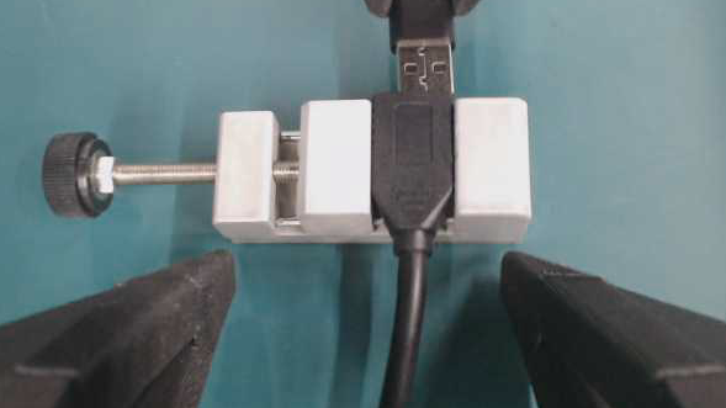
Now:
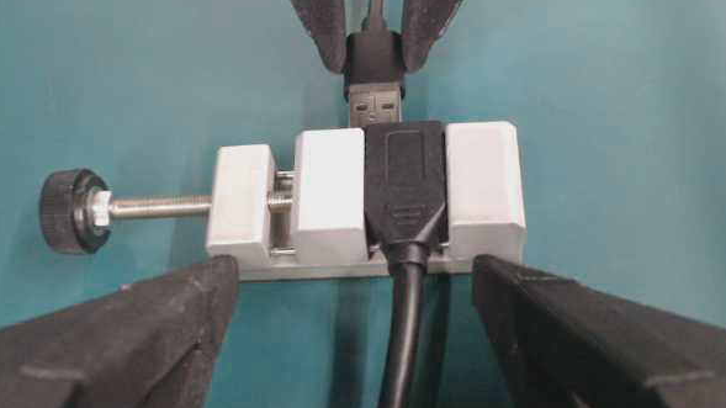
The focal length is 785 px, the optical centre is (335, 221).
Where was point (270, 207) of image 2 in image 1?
[276, 178]
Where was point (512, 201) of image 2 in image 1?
[519, 189]
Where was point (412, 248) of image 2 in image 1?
[418, 234]
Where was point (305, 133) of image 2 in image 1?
[310, 103]
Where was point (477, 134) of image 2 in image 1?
[487, 111]
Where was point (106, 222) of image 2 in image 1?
[110, 189]
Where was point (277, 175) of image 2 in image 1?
[283, 139]
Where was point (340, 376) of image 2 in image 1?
[346, 342]
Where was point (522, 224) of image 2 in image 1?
[527, 213]
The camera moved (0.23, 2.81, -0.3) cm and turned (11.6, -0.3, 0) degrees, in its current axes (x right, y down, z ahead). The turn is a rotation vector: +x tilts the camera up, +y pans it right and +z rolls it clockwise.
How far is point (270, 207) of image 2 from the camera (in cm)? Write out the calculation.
In image 1: (276, 178)
Lens distortion: small
With the camera's turn undone = (276, 178) rotated by (-11.6, 0.3, 0) degrees = (280, 338)
Parallax in y = 338 - 207 = 131 px
Pixels from centre = 338 - 221 = 117 px
Depth = (focal length * move down - pixels from centre * move ahead) / parallax = (785 * 2.81 - 117 * (-0.3)) / 131 = (2205.85 - (-35.1)) / 131 = 2240.95 / 131 = 17.1 cm
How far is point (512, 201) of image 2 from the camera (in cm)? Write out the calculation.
In image 1: (519, 189)
Lens distortion: small
With the camera's turn undone = (519, 189) rotated by (-11.6, 0.3, 0) degrees = (526, 349)
Parallax in y = 349 - 201 = 148 px
Pixels from centre = 349 - 221 = 128 px
Depth = (focal length * move down - pixels from centre * move ahead) / parallax = (785 * 2.81 - 128 * (-0.3)) / 148 = (2205.85 - (-38.4)) / 148 = 2244.25 / 148 = 15.2 cm
